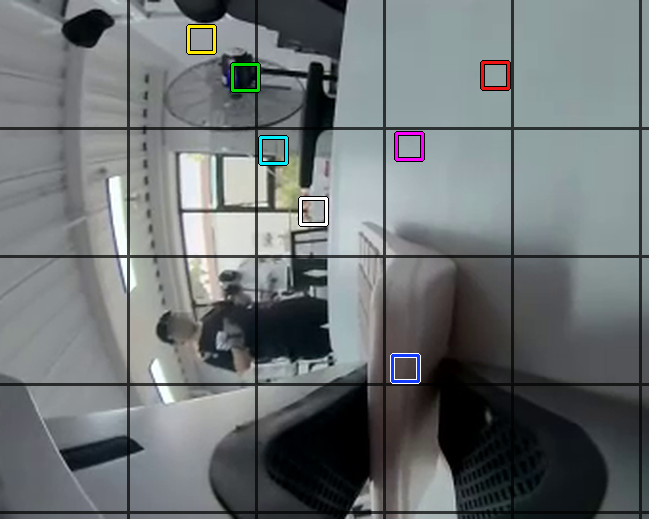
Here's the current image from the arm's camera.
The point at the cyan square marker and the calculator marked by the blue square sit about 4.07 m from each other.
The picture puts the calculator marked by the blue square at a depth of 0.09 m.
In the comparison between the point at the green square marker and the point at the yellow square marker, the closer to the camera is the point at the green square marker.
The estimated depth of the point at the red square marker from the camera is 0.07 m.
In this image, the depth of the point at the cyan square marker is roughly 3.80 m.
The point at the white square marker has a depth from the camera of 4.16 m.
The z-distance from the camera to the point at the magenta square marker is 0.14 m.
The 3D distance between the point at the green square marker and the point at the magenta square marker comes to 1.57 m.
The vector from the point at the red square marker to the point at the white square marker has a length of 4.15 m.
